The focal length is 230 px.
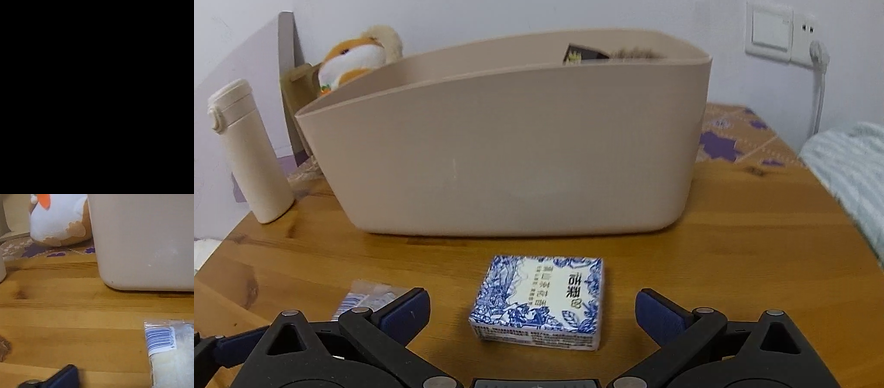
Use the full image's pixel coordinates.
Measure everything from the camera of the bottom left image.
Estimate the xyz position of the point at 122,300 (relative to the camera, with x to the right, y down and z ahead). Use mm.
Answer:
(27, 10, 241)

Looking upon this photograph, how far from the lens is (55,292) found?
0.887 ft

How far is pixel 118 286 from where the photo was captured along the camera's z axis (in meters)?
0.24

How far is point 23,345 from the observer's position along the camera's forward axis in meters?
0.20

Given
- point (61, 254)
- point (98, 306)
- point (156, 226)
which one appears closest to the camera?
point (156, 226)

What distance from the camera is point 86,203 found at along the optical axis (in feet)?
1.11

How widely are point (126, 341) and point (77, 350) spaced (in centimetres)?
4.2

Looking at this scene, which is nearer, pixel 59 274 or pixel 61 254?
pixel 59 274

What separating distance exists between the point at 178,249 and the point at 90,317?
108mm

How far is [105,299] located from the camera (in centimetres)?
24.6

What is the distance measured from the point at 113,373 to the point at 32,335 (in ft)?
0.30

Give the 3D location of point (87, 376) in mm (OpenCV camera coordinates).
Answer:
(-9, 63, 160)

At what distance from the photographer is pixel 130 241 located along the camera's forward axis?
206mm

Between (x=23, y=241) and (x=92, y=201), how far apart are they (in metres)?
0.32

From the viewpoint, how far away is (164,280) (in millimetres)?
224

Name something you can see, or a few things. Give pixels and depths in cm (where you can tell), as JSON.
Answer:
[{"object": "clear plastic packet", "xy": [176, 374]}, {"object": "plush hamster", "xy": [58, 199], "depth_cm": 33.7}]

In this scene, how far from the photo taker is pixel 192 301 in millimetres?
224
